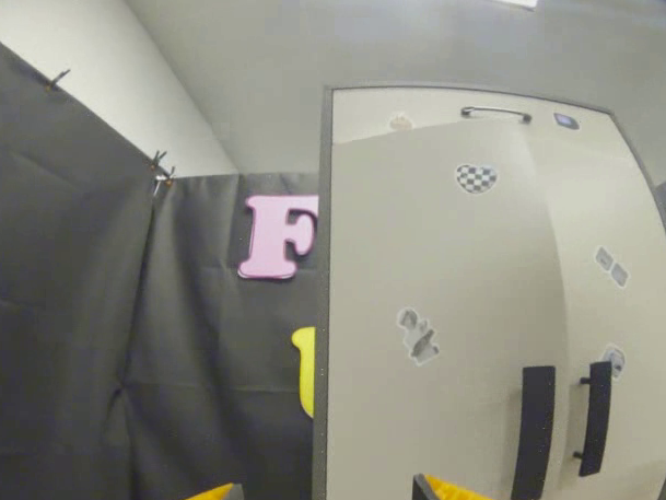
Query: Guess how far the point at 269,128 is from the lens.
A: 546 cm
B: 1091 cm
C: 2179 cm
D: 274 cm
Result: D
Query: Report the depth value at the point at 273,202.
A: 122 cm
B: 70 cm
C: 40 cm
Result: A
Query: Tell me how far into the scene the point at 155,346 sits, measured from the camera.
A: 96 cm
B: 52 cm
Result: A
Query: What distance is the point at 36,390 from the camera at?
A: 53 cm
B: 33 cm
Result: A
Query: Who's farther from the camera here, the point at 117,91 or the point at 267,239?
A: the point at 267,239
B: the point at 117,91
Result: B
